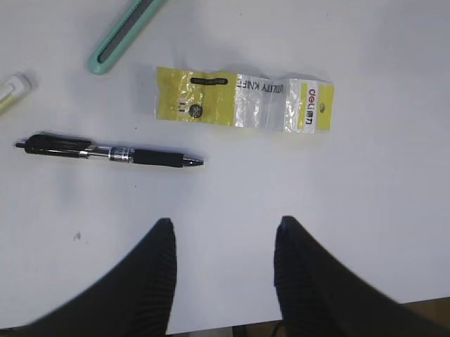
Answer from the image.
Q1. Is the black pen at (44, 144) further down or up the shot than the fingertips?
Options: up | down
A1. up

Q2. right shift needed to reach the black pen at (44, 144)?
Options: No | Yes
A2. No

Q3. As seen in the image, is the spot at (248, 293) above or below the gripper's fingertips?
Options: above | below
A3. below

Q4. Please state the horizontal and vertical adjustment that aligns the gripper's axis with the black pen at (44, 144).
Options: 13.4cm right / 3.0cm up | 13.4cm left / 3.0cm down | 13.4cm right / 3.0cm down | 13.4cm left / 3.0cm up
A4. 13.4cm left / 3.0cm down

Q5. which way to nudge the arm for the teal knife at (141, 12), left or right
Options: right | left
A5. left

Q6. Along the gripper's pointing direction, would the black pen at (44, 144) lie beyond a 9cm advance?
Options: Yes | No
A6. Yes

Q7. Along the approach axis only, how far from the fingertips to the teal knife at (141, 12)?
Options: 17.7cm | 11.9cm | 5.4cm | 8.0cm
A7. 17.7cm

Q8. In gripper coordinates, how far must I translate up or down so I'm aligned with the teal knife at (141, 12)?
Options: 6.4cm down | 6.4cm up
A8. 6.4cm up

